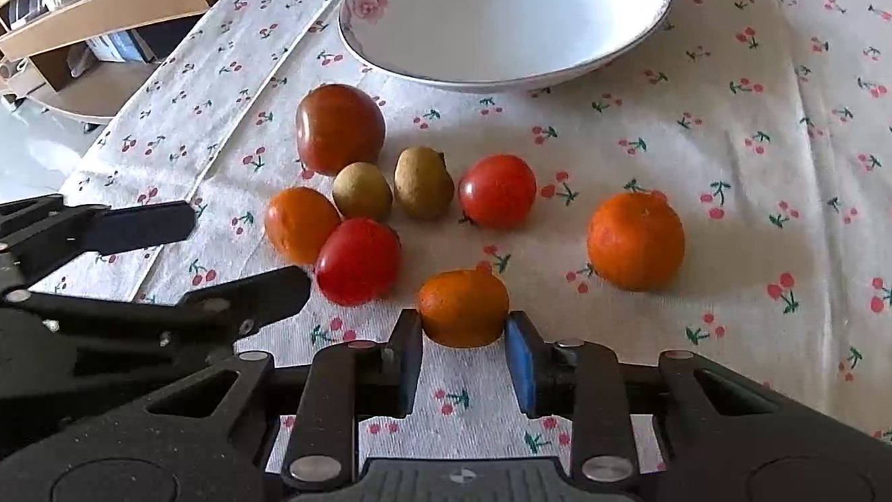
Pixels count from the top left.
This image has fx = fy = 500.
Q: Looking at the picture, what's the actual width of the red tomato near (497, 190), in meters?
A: Best guess: 0.03 m.
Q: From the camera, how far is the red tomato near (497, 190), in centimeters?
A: 18 cm.
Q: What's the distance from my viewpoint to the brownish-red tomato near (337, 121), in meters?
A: About 0.21 m from the camera.
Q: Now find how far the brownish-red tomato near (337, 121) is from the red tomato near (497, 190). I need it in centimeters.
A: Just about 8 cm.
